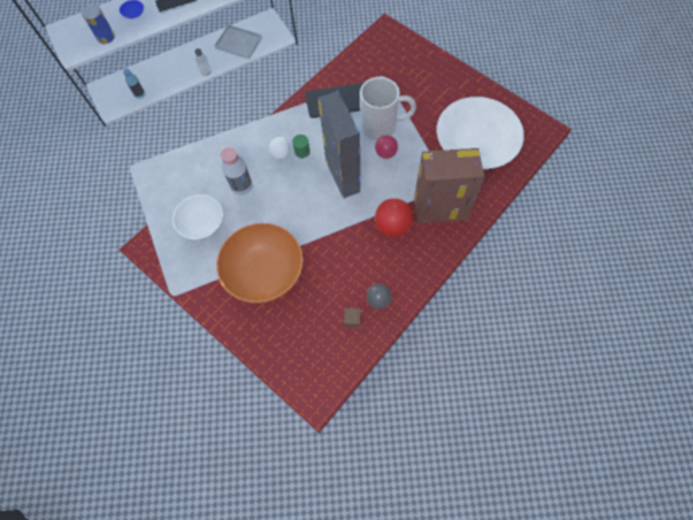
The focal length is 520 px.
[request] Estimate the camera's range to the surface at (371, 32).
[reply] 1.211 metres
[request] Could you estimate how far the bowl @ (198, 217) is from the camera?
[reply] 1.032 metres
[request] Need the farther of the surface at (49, 288) and the bottle @ (235, 172) from the camera.
[reply] the surface at (49, 288)
[request] Distance of the plate @ (481, 129) from the lens?
[reply] 1.094 metres
[request] which one closer to camera, the ball @ (386, 147) or the surface at (501, 42)?
[reply] the ball @ (386, 147)
